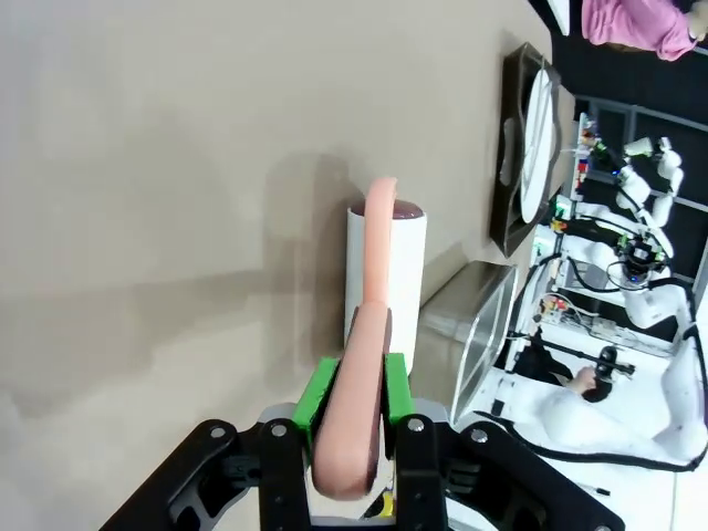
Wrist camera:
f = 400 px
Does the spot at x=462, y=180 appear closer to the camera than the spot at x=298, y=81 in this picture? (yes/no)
no
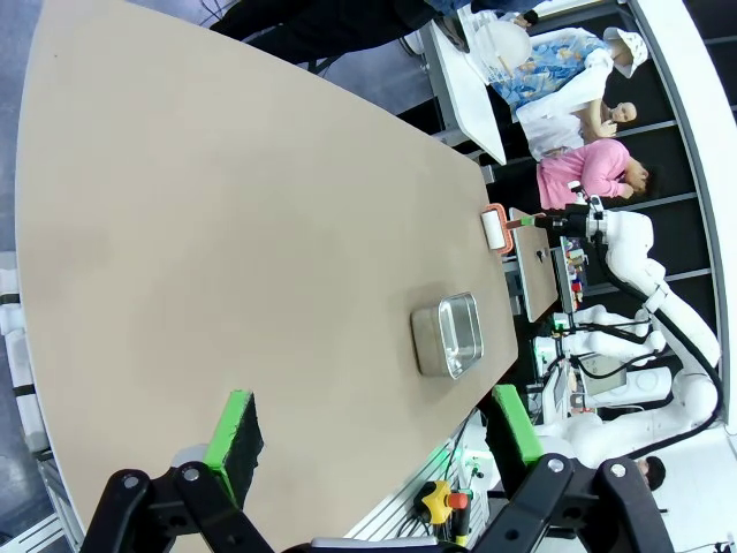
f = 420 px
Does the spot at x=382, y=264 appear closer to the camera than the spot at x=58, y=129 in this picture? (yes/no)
no
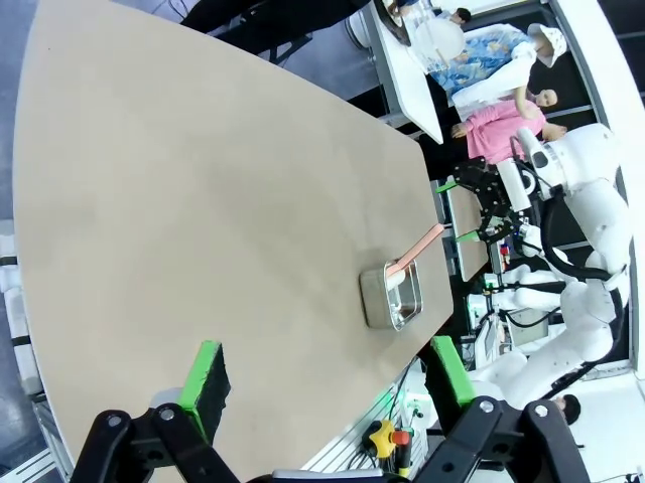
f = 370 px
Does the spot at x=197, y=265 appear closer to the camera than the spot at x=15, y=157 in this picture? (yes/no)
no
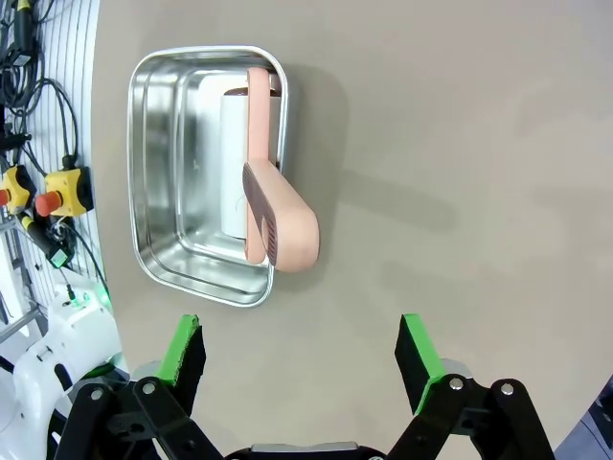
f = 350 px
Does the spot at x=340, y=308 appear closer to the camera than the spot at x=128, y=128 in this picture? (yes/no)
no
